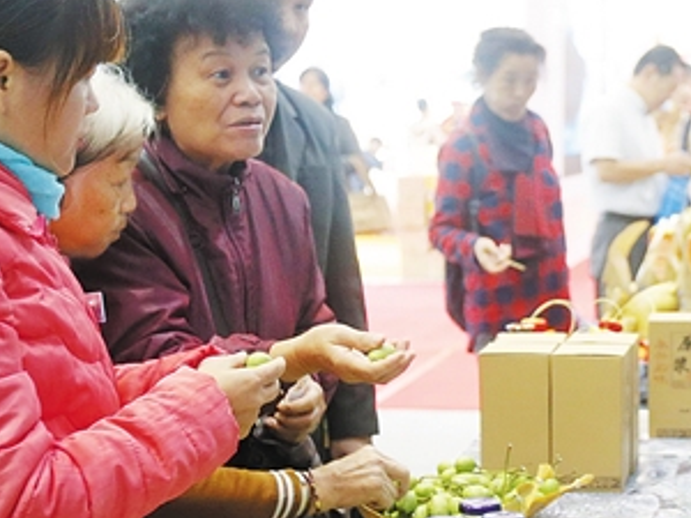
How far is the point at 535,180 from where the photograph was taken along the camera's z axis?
4812 millimetres

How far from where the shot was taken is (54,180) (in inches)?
60.2

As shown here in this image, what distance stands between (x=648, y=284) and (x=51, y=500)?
366cm

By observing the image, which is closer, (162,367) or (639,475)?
(162,367)

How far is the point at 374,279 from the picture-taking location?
35.5 feet

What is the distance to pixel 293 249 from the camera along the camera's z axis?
2.51 m

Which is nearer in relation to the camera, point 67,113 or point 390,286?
point 67,113

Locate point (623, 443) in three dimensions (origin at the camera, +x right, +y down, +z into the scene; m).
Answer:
(0.52, 0.34, 2.72)

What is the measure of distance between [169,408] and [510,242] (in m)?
3.44

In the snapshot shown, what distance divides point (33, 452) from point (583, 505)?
1.47m

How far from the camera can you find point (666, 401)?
10.5 ft

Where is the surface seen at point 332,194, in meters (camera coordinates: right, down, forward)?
(-0.02, -0.14, 3.21)

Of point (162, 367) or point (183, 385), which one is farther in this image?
point (162, 367)

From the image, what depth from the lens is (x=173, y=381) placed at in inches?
59.3

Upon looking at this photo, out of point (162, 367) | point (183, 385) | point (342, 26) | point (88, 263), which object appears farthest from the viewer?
point (342, 26)

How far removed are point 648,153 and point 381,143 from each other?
5.67 meters

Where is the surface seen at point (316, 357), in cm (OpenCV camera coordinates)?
(-4, 14, 213)

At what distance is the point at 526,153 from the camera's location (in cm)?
478

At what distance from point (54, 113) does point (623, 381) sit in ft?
4.79

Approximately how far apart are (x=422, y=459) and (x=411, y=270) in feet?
17.0

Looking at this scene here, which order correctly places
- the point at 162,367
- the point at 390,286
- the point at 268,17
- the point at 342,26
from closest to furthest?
the point at 162,367
the point at 268,17
the point at 342,26
the point at 390,286

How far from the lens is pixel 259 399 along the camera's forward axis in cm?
162

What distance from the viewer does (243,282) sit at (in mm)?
2363
